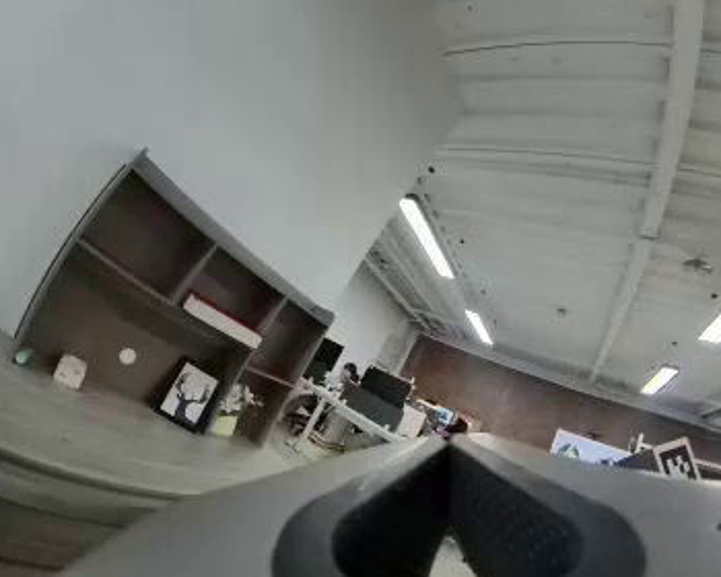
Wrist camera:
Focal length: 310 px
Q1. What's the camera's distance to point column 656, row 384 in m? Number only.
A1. 2.736

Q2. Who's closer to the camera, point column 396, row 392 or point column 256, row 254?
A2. point column 256, row 254

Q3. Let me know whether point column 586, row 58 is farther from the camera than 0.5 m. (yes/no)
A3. Yes

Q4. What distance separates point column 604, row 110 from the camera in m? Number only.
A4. 1.211

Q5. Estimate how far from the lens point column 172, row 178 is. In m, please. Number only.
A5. 0.884

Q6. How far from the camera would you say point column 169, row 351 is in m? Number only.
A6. 0.964

